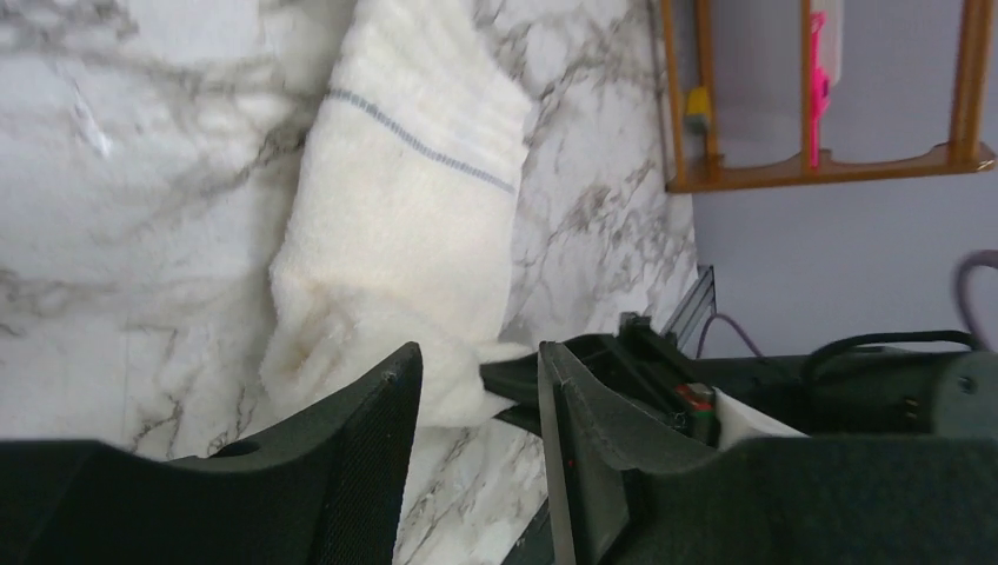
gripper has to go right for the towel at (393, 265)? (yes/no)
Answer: No
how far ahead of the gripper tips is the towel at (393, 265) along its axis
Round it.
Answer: 9 centimetres
